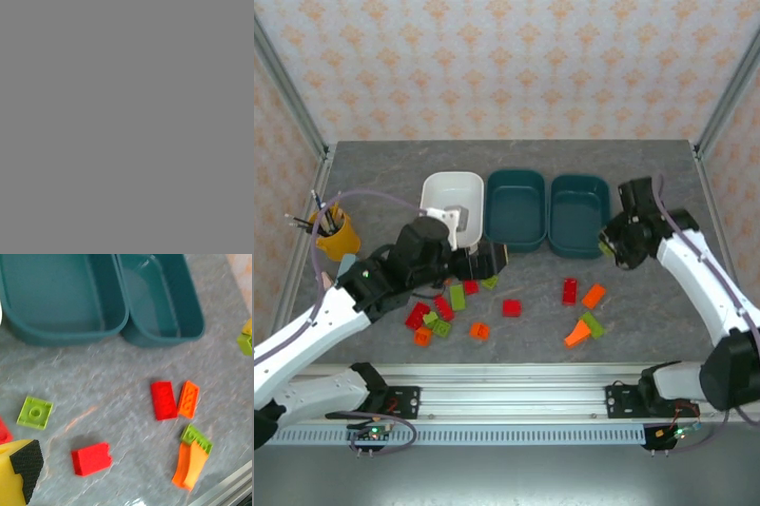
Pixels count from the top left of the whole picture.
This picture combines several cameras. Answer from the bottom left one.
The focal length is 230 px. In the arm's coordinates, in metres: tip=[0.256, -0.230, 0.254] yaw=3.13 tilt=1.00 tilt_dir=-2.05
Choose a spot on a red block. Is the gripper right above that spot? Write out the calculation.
Red block: at (91, 458)
Spot straight below the gripper: (40, 457)
Offset right in the image ≈ 0.053 m
Offset up in the image ≈ 0.000 m
Image right, in the arm's axes = (cos(yaw), sin(yaw)) = (cos(3.13), sin(3.13)) = (-1.000, 0.012)
Image up, in the arm's axes = (-sin(yaw), cos(yaw)) = (-0.012, -1.000)
Move = offset right × image right + offset up × image up = 0.053 × (-1.000, 0.012) + 0.000 × (-0.012, -1.000) = (-0.053, 0.001) m
New position = tip + move = (0.256, -0.230) + (-0.053, 0.001) = (0.203, -0.229) m
Length of the move = √((-0.053)² + 0.001²) = 0.053 m
Lined up (within 0.02 m)? 0.053 ≥ 0.02, so no
